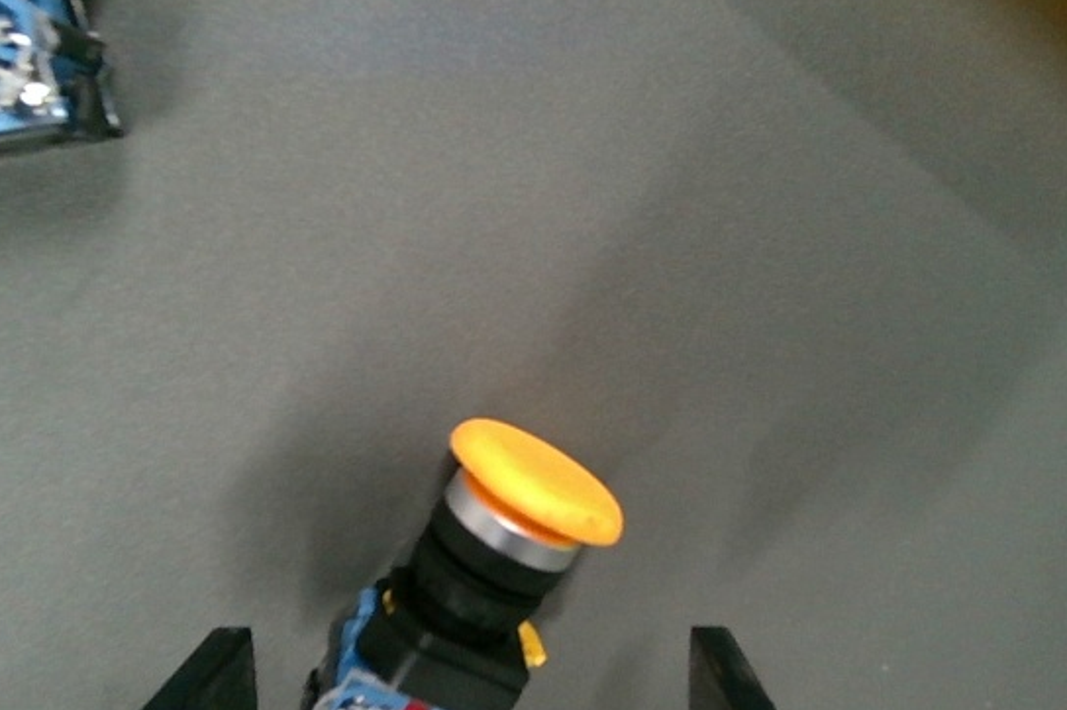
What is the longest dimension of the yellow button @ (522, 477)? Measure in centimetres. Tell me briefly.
3.8 cm.
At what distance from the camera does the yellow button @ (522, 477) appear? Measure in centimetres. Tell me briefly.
About 14.3 cm from the camera.
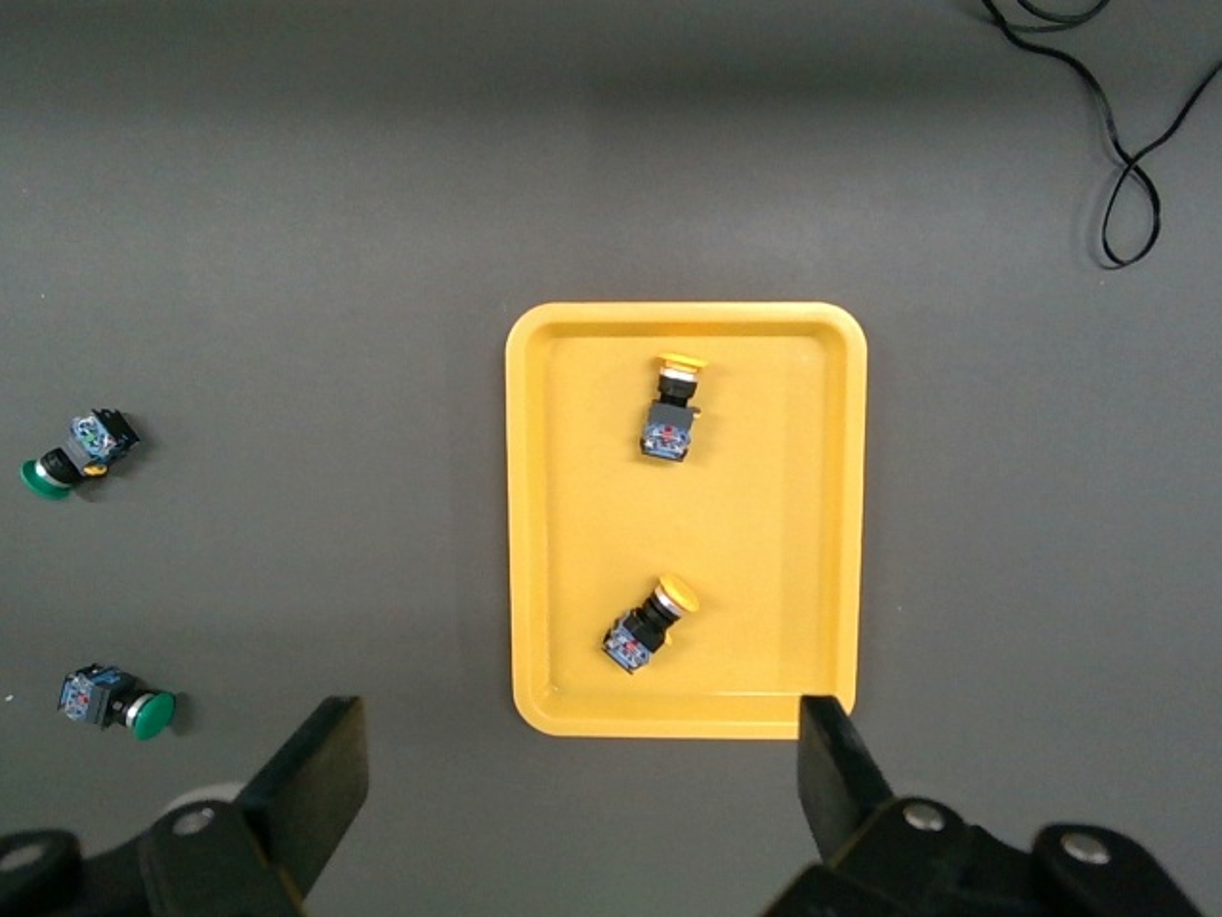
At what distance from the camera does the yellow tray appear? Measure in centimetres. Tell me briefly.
About 57.9 cm from the camera.
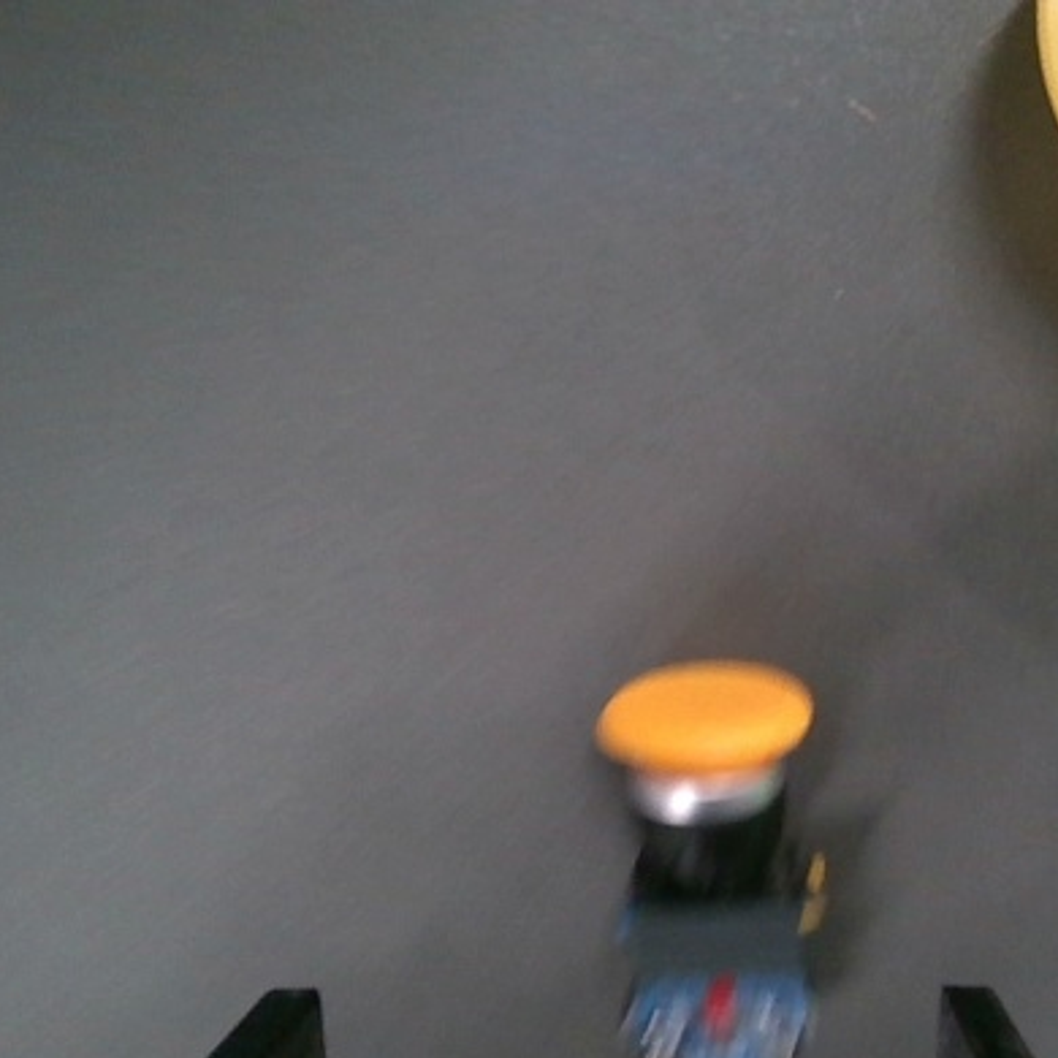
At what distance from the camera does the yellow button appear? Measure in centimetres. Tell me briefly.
About 18.8 cm from the camera.
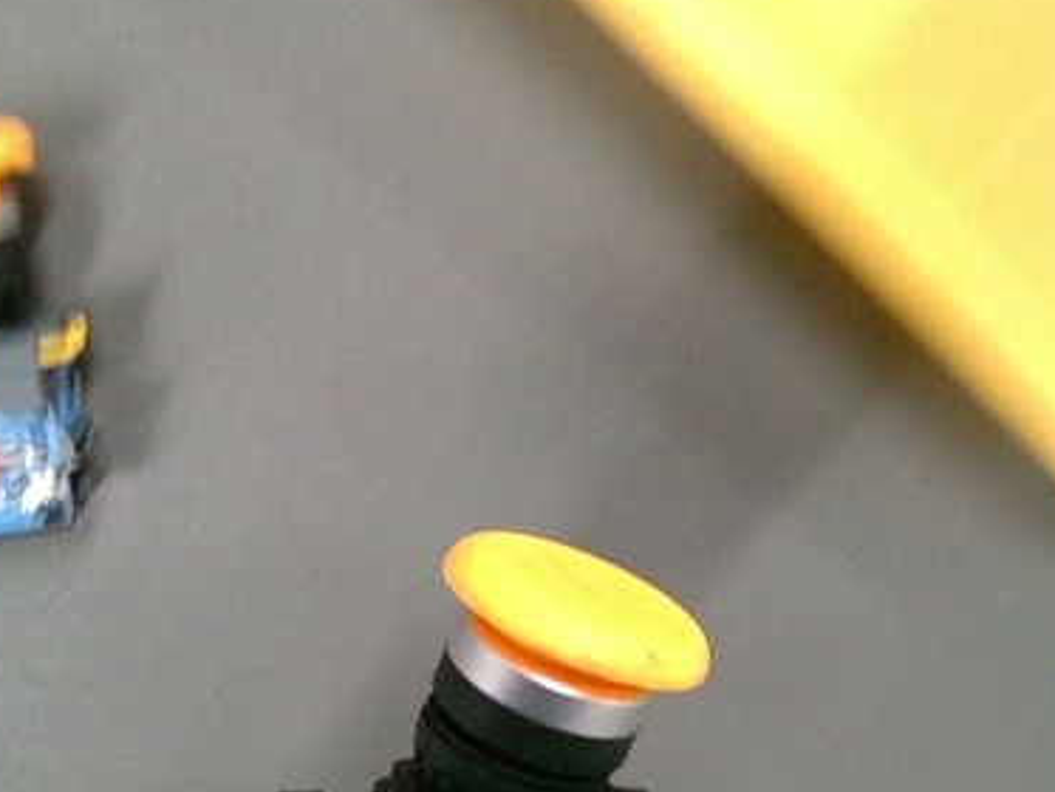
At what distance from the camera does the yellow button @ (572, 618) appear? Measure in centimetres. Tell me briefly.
About 13.7 cm from the camera.
